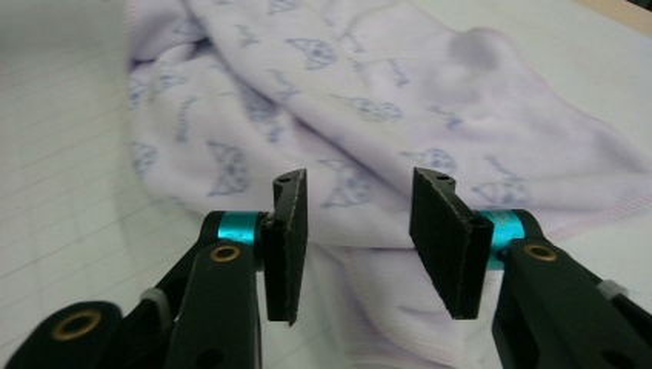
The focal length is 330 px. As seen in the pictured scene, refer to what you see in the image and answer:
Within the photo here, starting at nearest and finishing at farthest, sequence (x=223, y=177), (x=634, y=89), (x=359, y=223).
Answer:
(x=359, y=223)
(x=223, y=177)
(x=634, y=89)

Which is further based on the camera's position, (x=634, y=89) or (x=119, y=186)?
(x=634, y=89)

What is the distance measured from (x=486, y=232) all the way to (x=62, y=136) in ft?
0.925

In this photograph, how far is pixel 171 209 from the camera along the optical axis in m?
0.199

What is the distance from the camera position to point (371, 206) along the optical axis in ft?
0.528

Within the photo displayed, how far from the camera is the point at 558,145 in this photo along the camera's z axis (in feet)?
0.697

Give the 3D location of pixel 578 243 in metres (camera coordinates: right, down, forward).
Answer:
(0.136, 0.031, 0.177)

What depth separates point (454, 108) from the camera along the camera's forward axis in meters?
0.232

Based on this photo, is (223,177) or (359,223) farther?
(223,177)

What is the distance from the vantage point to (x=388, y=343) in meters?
0.155

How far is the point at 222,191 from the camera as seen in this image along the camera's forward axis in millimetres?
184

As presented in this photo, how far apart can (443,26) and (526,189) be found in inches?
6.20

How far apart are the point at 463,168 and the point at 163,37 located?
0.209m

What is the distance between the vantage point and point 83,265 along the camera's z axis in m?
0.183

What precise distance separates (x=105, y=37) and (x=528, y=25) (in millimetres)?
376

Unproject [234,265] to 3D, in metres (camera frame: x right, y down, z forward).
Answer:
(-0.018, 0.016, 0.067)

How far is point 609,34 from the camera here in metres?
0.271

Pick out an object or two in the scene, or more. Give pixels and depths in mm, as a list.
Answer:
- hem (369, 231): 164 mm
